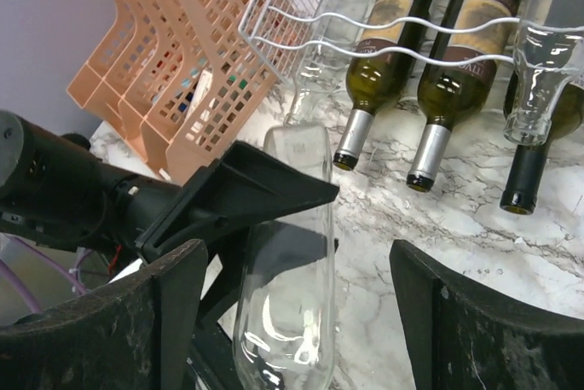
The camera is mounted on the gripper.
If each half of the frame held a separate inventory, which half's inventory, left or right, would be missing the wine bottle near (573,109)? left
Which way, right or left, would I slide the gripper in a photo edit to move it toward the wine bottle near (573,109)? right
